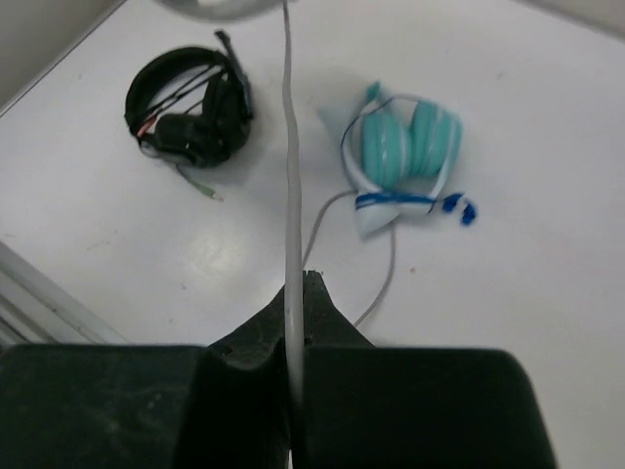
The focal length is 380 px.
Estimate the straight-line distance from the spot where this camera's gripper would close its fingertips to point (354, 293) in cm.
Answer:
28.9

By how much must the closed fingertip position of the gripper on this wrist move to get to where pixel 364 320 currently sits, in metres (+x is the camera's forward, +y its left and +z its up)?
(0.270, -0.054, -0.078)

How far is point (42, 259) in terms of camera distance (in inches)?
18.30

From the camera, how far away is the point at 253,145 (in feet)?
1.660

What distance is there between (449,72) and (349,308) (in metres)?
0.356

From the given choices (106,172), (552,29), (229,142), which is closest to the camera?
(229,142)

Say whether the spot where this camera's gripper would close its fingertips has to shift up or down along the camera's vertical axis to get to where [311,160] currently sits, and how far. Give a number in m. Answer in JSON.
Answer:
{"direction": "up", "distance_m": 0.110}

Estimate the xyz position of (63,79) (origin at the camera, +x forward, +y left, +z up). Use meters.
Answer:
(0.563, 0.382, 0.226)

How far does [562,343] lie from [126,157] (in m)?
0.569

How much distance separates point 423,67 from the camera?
21.11 inches

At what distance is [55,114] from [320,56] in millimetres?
389

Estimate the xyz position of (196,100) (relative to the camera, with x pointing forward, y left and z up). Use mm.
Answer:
(534, 174, 184)

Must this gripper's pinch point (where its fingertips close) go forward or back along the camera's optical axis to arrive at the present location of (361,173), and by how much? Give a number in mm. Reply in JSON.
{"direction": "forward", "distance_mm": 282}

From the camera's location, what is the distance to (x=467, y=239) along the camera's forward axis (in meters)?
0.445

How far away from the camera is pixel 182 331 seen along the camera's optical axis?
16.77 inches

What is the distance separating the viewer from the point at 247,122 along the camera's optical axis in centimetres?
47.5

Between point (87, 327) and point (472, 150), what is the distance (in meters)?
0.511

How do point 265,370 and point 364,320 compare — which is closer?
point 265,370

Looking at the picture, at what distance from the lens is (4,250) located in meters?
0.477

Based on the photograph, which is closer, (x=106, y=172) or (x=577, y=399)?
(x=577, y=399)

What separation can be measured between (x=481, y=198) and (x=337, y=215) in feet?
0.577

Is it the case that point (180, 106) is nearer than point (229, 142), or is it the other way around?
point (229, 142)

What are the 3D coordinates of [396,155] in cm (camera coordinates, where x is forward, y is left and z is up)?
(41.2, -8.2, 8.2)

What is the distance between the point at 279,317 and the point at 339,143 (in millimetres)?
427

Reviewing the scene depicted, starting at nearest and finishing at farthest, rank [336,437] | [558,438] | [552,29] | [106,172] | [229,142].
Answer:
[336,437]
[558,438]
[229,142]
[106,172]
[552,29]

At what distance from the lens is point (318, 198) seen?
1.554 ft

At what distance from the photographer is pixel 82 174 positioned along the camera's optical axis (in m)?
0.504
